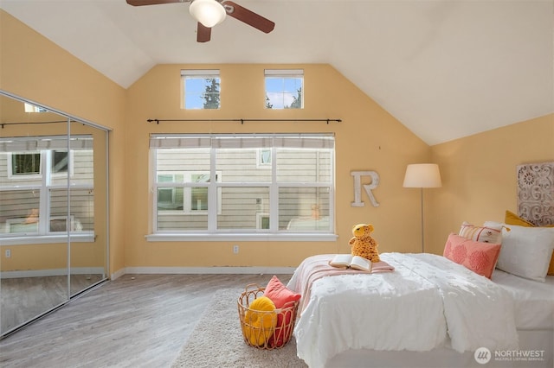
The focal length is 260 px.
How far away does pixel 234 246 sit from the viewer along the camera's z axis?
12.5 ft

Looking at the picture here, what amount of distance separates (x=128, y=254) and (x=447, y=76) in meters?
4.51

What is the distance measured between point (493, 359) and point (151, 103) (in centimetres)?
448

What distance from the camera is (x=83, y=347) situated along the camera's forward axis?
2090mm

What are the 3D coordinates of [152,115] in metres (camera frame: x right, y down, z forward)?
(-1.81, -1.00, 3.82)

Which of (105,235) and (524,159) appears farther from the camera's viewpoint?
(105,235)

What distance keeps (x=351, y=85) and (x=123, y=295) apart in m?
4.01

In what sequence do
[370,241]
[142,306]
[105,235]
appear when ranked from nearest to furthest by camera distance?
[370,241], [142,306], [105,235]

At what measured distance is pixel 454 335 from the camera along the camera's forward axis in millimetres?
1556

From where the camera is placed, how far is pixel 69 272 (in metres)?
2.89

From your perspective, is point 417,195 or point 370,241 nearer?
point 370,241

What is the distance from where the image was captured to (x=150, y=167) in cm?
387

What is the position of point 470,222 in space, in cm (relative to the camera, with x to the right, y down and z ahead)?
(223, 44, 303)

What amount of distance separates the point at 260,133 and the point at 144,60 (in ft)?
6.11

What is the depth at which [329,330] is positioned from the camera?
1575 mm

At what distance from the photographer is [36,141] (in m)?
2.47

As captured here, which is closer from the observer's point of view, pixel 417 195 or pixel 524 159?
pixel 524 159

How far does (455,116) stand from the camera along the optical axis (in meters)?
2.94

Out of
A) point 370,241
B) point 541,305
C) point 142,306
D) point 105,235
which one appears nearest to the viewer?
point 541,305

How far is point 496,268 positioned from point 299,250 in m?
2.22

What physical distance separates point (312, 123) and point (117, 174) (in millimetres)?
2820

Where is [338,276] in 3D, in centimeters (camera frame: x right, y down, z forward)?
(45, 68, 193)

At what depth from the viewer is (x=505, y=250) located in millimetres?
2068
